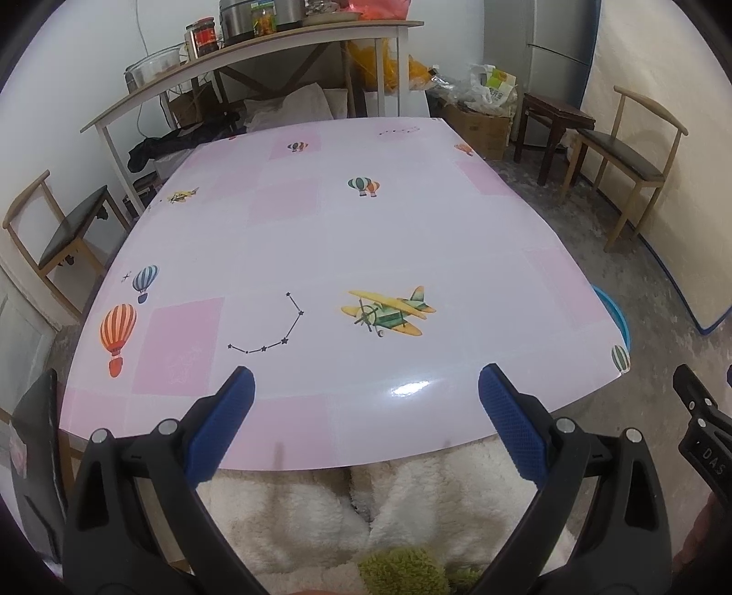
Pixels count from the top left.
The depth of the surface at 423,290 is 23.2 cm.
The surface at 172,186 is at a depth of 43.9 cm.
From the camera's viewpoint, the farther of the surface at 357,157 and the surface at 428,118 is the surface at 428,118.
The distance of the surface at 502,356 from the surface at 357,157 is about 35.5 cm.
